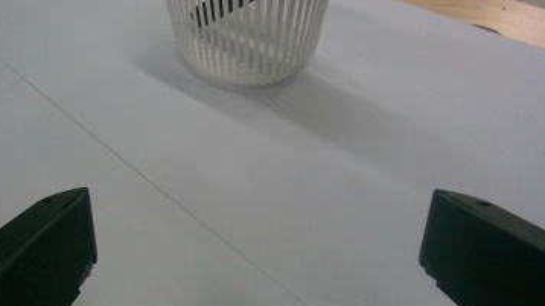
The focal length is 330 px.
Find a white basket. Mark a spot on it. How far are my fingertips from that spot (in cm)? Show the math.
Where the fingertips would meet: pixel (252, 201), depth ≈ 11.2 cm
White basket: pixel (247, 40), depth ≈ 23.6 cm
Ahead = object depth - fingertip depth = 23.6 - 11.2 = 12.4 cm
Right of the fingertips ≈ 0.6 cm
Down from the fingertips ≈ -10.8 cm
Distance = √(ahead² + right² + down²) = √(12.4² + 0.6² + (-10.8)²) = 16.5 cm
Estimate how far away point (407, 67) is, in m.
0.280
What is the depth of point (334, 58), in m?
0.292
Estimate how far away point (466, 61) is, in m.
0.279
